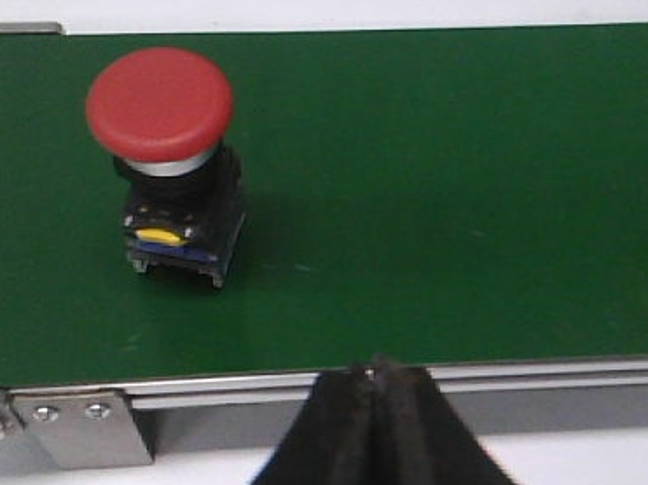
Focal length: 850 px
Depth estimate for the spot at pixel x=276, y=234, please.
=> 0.297 metres
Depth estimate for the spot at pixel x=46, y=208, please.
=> 0.302 metres
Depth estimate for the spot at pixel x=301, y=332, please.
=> 0.277 metres
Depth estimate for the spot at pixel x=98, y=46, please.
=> 0.340 metres
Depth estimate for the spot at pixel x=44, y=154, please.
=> 0.315 metres
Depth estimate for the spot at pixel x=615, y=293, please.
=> 0.284 metres
